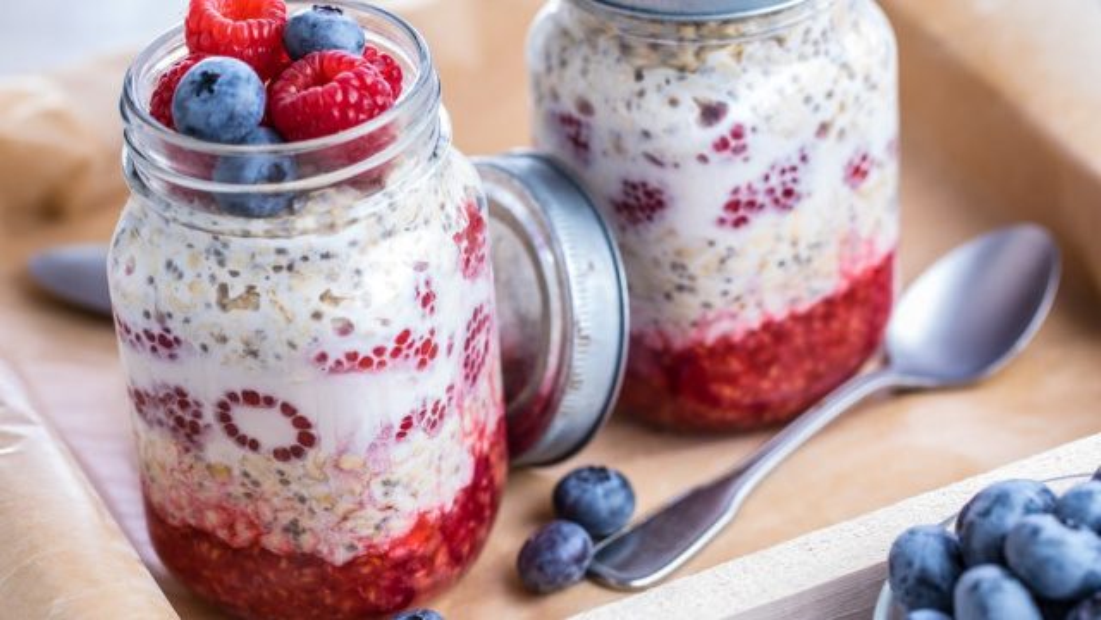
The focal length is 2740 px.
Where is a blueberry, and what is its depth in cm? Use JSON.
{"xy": [998, 517], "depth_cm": 46.0}
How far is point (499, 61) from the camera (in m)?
0.712
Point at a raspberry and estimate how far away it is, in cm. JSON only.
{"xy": [327, 95], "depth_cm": 49.3}
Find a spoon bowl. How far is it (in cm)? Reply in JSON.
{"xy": [974, 307], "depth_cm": 62.8}
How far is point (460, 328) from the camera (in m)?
0.527
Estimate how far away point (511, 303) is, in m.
0.582
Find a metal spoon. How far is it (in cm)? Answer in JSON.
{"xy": [919, 359], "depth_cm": 61.9}
